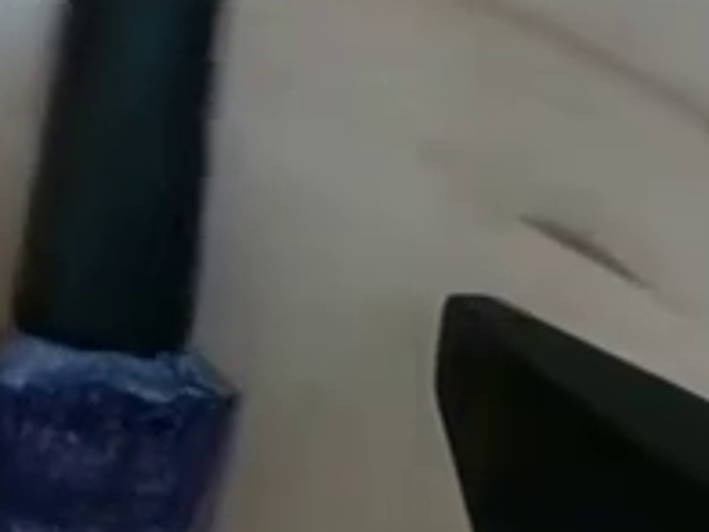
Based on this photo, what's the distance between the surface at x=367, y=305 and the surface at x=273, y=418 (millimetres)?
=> 14 mm.
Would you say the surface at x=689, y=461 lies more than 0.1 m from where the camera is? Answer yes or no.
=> No.
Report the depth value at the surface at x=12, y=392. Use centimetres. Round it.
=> 9 cm.
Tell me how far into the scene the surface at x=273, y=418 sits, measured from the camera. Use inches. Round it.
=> 5 in.
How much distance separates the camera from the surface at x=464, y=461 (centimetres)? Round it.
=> 11 cm.
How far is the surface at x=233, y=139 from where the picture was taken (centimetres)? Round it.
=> 11 cm.
